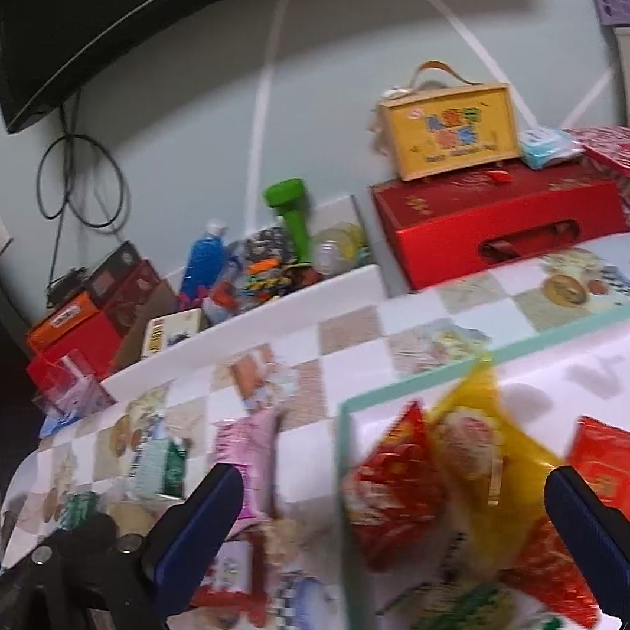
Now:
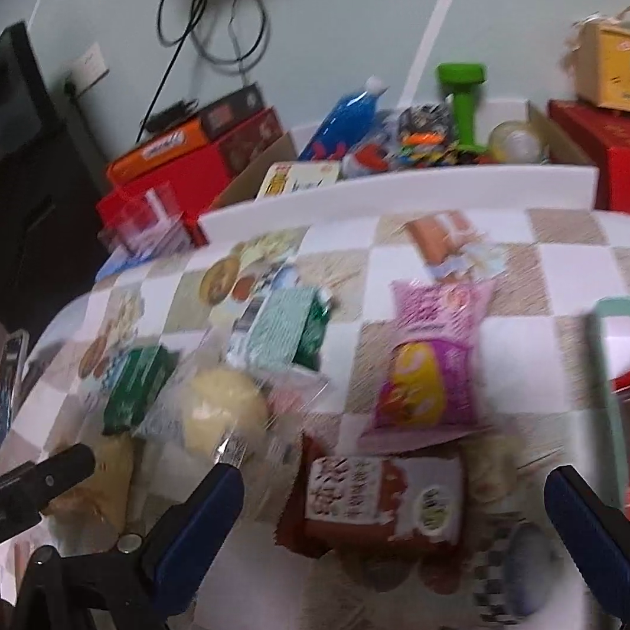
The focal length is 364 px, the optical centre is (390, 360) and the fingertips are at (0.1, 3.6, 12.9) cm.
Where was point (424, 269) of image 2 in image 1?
[241, 404]
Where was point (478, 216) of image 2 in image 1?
[281, 343]
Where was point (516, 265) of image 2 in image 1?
[304, 382]
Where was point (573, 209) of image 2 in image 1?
[360, 309]
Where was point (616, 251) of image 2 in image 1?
[389, 339]
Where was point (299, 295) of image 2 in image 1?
[161, 444]
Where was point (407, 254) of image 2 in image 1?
[230, 393]
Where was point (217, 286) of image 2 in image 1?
[120, 440]
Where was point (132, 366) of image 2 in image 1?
[75, 508]
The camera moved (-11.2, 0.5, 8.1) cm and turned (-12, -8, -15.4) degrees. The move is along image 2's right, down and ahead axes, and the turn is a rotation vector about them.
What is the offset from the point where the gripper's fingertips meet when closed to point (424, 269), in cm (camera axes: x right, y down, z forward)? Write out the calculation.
In image 1: (241, 404)
Lens distortion: too large to triangulate
Depth by eye ≈ 24.3 cm
Right of the camera = (x - centre x) × depth / focal length = (424 - 390) × 24.3 / 364 = 2.3 cm
Down from the camera = (y - centre y) × depth / focal length = (269 - 360) × 24.3 / 364 = -6.1 cm
From the fingertips = (right, down, depth) - fingertips = (2.3, -6.1, 24.3) - (0.1, 3.6, 12.9) = (2.2, -9.7, 11.4) cm
Between the fingers? no
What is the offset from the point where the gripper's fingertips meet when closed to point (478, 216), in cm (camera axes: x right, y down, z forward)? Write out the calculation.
In image 1: (281, 343)
Lens distortion: too large to triangulate
Depth by eye ≈ 26.6 cm
Right of the camera ≈ 7.0 cm
Down from the camera ≈ -11.4 cm
From the fingertips = (right, down, depth) - fingertips = (7.0, -11.4, 26.6) - (0.1, 3.6, 12.9) = (6.9, -15.0, 13.7) cm
Between the fingers? no
